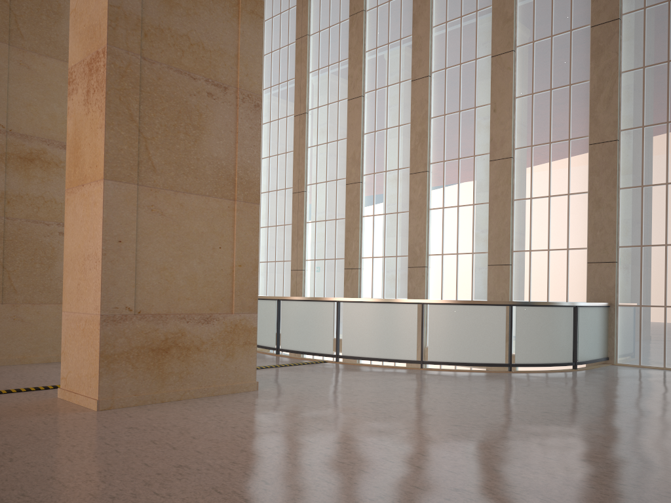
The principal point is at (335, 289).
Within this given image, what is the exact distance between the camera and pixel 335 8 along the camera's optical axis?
81.5 ft

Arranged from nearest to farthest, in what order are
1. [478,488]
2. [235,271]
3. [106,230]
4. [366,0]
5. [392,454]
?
1. [478,488]
2. [392,454]
3. [106,230]
4. [235,271]
5. [366,0]

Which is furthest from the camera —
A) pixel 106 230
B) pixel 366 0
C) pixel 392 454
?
pixel 366 0

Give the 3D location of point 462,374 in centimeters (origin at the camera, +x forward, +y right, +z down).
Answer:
(1387, 303, 203)

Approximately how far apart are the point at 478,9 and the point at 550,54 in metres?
3.43

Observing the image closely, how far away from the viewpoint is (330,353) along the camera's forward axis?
15.9 metres

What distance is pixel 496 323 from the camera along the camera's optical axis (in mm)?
14461

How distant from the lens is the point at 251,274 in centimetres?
1087

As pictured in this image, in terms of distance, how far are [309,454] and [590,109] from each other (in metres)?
15.0

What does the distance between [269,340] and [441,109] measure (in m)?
10.5

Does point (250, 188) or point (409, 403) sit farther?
point (250, 188)

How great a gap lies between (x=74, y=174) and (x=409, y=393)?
23.1 ft

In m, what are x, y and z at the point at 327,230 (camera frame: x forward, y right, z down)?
(24.88, -0.32, -2.55)

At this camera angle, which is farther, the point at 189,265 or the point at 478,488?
the point at 189,265

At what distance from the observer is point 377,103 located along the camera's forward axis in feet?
75.8

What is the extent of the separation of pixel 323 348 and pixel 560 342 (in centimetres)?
623

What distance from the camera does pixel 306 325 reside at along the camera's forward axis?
16.5 metres

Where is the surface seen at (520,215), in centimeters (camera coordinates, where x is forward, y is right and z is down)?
(1878, 599, -241)

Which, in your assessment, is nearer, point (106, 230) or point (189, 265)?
point (106, 230)

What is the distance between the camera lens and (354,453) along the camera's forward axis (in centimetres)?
668

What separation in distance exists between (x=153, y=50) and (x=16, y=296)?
7.77 meters

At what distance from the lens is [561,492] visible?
5.47m

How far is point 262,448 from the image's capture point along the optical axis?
6.83 metres
